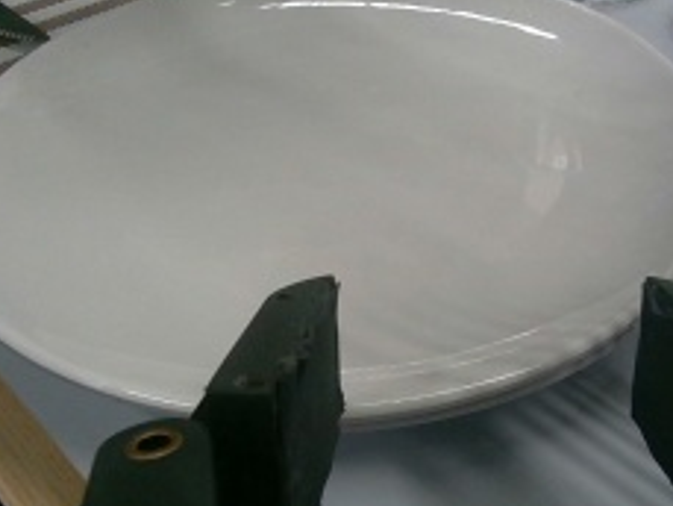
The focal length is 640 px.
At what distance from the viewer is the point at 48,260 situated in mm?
163

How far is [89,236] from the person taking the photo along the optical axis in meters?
0.176

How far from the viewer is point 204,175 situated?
19.7 centimetres

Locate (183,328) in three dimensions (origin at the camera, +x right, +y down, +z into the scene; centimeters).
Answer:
(-3.4, 1.7, 15.3)

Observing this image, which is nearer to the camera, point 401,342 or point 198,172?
point 401,342

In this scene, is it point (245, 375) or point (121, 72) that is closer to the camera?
point (245, 375)

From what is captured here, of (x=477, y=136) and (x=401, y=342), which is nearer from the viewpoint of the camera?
(x=401, y=342)

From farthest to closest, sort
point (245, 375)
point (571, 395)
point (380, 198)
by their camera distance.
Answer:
point (380, 198), point (571, 395), point (245, 375)

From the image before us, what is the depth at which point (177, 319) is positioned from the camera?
0.155 metres

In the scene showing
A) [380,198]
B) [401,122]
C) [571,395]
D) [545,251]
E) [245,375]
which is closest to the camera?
[245,375]

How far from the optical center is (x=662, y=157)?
16.5 centimetres

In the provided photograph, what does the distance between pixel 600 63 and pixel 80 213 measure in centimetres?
16.2

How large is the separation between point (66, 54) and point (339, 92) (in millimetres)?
87

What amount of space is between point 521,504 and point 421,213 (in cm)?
8.5

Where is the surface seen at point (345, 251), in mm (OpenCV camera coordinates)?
(3, 0, 169)

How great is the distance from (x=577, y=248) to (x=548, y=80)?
7.7 cm

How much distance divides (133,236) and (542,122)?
12.4 centimetres

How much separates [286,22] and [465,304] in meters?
0.148

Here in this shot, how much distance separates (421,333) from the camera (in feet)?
0.475

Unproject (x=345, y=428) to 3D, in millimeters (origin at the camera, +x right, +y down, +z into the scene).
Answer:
(2, 32, 117)

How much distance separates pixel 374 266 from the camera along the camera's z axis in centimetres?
16.3

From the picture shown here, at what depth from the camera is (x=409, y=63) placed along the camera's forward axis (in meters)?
0.229

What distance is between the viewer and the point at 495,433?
129 mm
